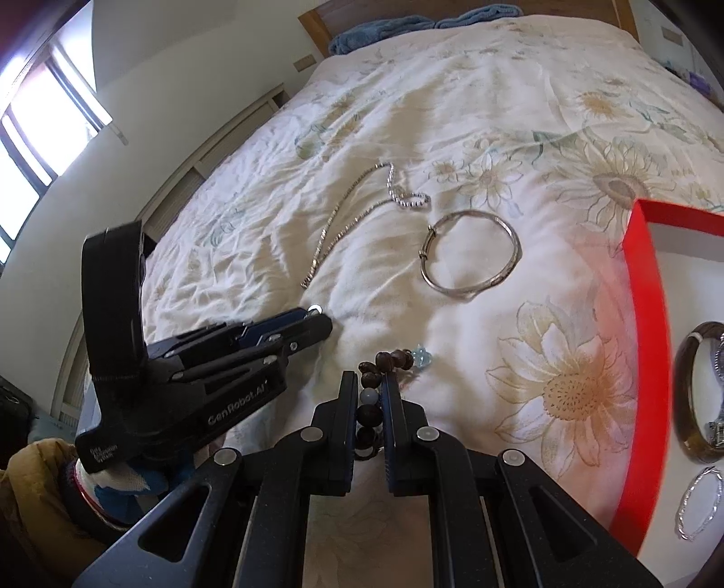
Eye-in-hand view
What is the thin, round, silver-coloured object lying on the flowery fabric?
It is a bangle bracelet.
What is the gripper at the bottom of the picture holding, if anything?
A dark beaded bracelet
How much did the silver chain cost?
I can't tell the chain's price from this photo.
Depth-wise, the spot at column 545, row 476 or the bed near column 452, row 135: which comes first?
the spot at column 545, row 476
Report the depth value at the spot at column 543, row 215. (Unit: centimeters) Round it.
~14cm
